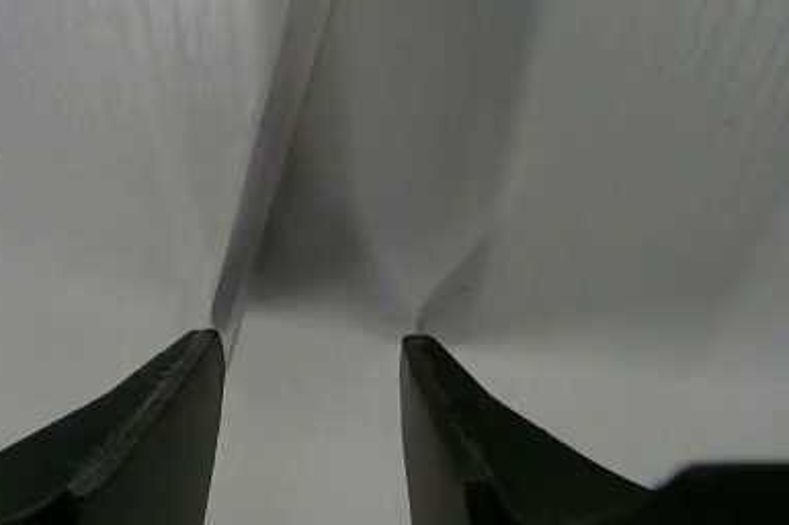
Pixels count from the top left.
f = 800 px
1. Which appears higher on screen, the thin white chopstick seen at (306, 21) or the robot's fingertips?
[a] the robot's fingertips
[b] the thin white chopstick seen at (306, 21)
b
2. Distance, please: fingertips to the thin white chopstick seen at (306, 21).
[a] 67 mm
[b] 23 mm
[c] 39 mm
a
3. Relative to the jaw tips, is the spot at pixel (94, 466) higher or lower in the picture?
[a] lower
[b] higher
a
